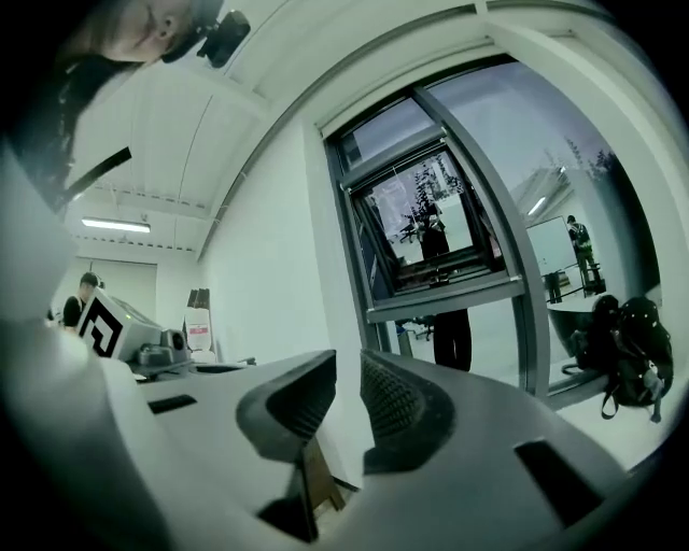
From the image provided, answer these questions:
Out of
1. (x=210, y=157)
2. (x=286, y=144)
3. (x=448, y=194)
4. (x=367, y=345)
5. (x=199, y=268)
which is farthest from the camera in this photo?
(x=199, y=268)

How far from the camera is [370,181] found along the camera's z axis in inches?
35.20

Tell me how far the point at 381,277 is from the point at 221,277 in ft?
6.29

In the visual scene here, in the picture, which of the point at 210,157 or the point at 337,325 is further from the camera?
the point at 210,157

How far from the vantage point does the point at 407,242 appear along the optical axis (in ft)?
2.57

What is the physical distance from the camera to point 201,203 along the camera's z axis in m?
1.89

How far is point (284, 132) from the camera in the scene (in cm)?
108.3

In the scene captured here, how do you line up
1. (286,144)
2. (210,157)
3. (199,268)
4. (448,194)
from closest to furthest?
(448,194) → (286,144) → (210,157) → (199,268)

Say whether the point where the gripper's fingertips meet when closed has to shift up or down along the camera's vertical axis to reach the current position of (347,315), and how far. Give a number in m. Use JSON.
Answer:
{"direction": "down", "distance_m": 0.164}

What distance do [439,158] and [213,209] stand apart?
2704mm

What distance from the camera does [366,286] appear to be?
86.3 centimetres

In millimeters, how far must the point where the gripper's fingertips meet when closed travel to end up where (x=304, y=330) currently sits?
683

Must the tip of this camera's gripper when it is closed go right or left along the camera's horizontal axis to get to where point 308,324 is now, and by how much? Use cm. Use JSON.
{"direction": "left", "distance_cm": 16.4}

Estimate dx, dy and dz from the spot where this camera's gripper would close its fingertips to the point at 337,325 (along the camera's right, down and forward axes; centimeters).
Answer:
(-3.1, 18.8, 59.7)

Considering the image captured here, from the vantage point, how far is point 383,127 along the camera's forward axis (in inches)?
39.18

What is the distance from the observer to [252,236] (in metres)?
1.17

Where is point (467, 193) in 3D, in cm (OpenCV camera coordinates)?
(55.4, -35.7, 59.8)

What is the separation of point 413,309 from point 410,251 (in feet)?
0.93

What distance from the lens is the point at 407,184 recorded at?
78.0 cm

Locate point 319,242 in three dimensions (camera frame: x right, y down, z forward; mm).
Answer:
(-126, -136, 754)

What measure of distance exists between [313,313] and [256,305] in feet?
1.93

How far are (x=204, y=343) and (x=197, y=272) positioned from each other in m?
2.82

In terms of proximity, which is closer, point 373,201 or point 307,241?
point 307,241

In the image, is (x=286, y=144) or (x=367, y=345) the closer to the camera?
(x=367, y=345)

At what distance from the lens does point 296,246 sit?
797 mm

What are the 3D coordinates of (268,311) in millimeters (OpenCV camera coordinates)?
(-475, 246, 930)

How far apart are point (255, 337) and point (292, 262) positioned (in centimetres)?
68.3
